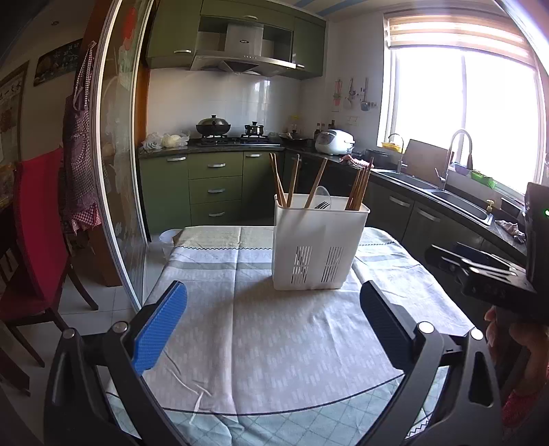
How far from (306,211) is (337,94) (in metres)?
2.055

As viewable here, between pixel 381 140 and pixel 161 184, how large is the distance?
72.78 inches

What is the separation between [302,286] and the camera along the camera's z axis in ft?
1.158

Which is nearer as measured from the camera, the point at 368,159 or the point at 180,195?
the point at 368,159

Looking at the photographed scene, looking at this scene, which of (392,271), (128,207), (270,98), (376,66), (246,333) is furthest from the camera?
(270,98)

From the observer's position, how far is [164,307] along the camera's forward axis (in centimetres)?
8.4

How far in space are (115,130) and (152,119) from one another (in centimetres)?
107.7

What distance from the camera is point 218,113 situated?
1898mm

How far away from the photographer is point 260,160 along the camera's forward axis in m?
1.776

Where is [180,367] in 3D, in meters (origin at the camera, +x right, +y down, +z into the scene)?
(-0.116, 0.180, 0.203)

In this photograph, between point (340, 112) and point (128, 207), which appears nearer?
point (128, 207)

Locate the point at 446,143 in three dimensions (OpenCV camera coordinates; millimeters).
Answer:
(1269, -593, 1069)

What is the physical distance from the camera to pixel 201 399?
0.169m

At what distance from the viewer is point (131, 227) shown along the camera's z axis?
109.1 centimetres

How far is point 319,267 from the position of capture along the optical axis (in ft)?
1.094

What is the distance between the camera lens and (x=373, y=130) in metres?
1.532

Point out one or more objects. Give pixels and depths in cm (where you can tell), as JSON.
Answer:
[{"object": "fork", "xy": [320, 204]}, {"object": "cloth-covered counter", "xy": [274, 343], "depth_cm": 25.8}, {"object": "white utensil caddy", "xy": [318, 245], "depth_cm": 31.2}]

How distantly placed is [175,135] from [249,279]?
1772 millimetres
